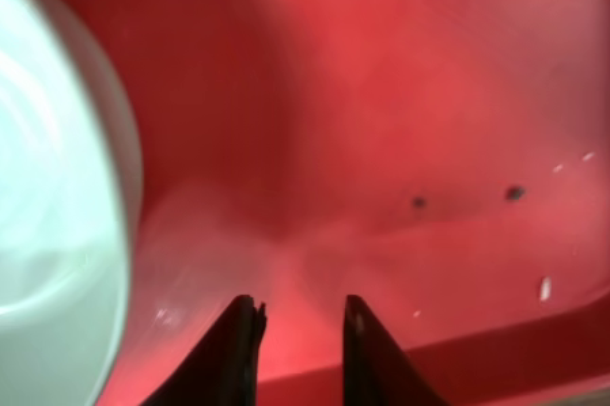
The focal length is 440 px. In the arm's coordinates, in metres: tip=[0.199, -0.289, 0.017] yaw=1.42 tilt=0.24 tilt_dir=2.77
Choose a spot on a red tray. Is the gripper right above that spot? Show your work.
Red tray: pixel (385, 67)
Spot straight below the gripper: (294, 259)
Gap right in the picture ≈ 0.022 m
Gap up in the picture ≈ 0.053 m
Picture right, in the arm's axes = (cos(yaw), sin(yaw)) = (cos(1.42), sin(1.42)) = (0.150, 0.989)
Picture up, in the arm's axes = (-sin(yaw), cos(yaw)) = (-0.989, 0.150)
Move = gap right × picture right + gap up × picture up = 0.022 × (0.150, 0.989) + 0.053 × (-0.989, 0.150) = (-0.049, 0.030) m
New position = tip + move = (0.199, -0.289) + (-0.049, 0.030) = (0.150, -0.259) m
Distance to move = √((-0.049)² + 0.030²) = 0.057 m
Lined up (within 0.02 m)? 0.057 ≥ 0.02, so no
